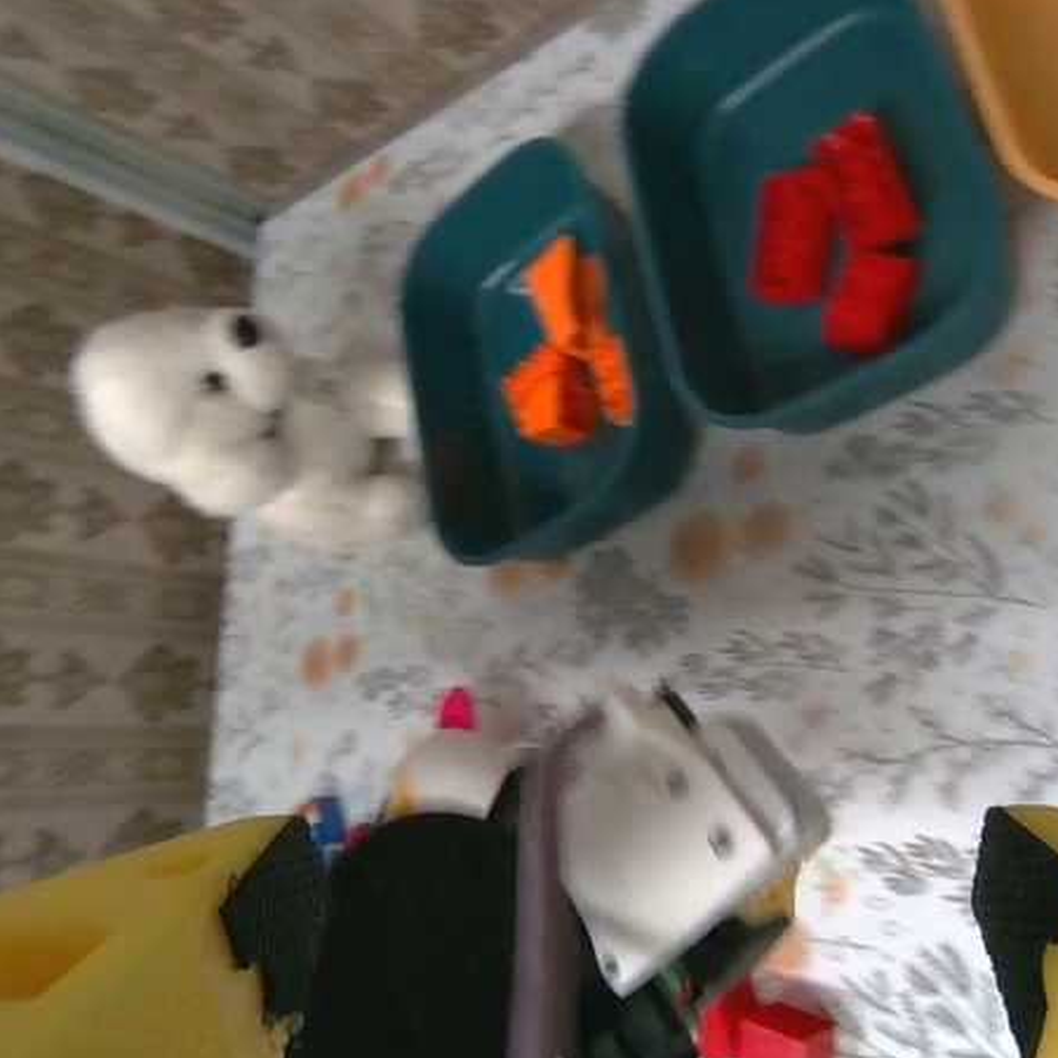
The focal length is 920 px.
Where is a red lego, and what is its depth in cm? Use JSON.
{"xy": [875, 285], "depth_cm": 43.6}
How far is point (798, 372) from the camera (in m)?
0.477
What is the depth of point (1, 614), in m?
0.726
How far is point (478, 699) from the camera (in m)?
0.584
